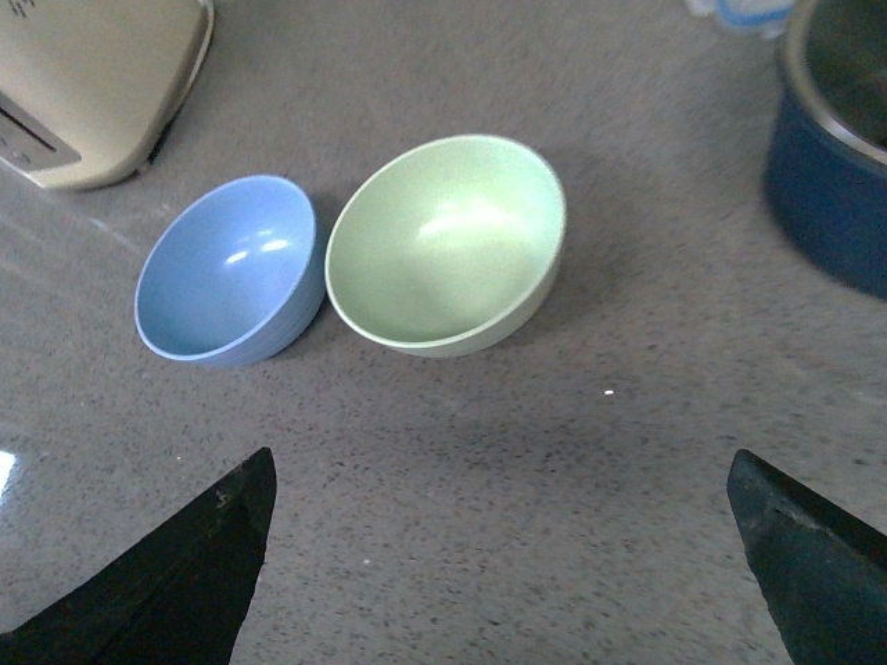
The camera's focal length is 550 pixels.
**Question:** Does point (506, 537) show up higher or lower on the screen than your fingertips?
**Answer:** Lower

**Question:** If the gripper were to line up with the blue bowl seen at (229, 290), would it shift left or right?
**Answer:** Left

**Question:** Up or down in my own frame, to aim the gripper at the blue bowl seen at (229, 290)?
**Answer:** Down

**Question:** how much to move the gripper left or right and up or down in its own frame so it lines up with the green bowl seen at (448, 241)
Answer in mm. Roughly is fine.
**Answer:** Left: 6 mm and down: 49 mm

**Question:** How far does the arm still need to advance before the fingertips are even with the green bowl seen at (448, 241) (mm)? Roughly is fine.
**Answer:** 249 mm

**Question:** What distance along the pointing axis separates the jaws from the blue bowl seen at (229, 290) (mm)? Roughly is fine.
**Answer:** 272 mm

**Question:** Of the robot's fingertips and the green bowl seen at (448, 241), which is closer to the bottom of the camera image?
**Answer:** The robot's fingertips

